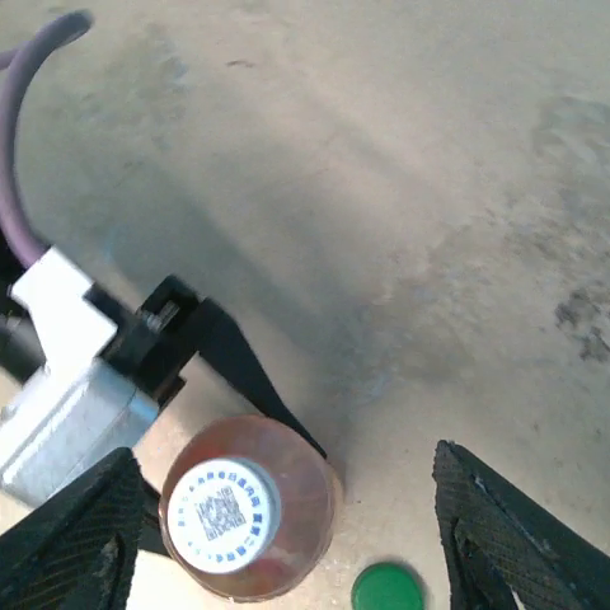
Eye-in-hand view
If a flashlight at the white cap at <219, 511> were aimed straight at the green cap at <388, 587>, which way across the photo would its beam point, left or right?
right
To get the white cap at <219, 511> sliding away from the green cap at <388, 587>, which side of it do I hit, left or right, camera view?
right
